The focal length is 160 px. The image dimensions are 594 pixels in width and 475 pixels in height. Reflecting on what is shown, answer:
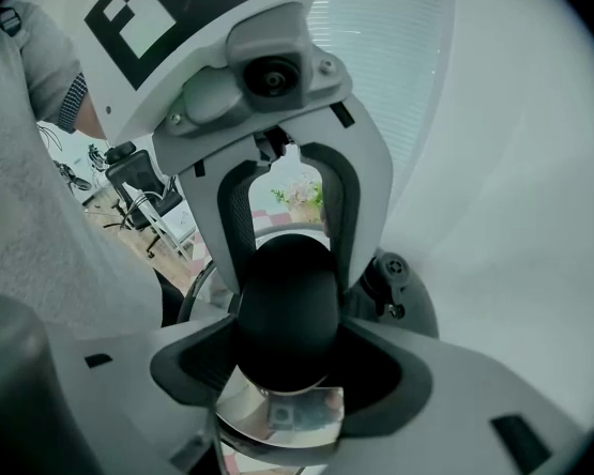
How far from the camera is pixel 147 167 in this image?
117.7 cm

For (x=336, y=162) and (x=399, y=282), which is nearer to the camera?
(x=336, y=162)

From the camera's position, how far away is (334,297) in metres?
0.102

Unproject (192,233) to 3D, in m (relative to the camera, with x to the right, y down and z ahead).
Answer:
(-0.729, -0.028, 0.996)

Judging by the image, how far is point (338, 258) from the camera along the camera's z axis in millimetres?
100

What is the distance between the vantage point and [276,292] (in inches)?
4.06

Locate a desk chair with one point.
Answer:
[137, 173]

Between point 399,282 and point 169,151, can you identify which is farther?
point 399,282

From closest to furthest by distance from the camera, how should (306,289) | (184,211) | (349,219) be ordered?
(349,219), (306,289), (184,211)

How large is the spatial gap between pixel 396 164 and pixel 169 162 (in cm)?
66.1

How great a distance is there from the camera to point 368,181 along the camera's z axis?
0.069 meters

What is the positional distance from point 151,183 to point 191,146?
190.3cm

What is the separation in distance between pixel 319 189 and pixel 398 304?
423 mm

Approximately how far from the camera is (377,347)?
0.062 metres

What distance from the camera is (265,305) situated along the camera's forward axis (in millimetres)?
99

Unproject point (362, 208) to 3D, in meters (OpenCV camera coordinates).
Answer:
(0.031, -0.014, 0.074)

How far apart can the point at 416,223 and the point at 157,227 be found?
1674mm

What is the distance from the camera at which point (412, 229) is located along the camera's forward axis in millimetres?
623
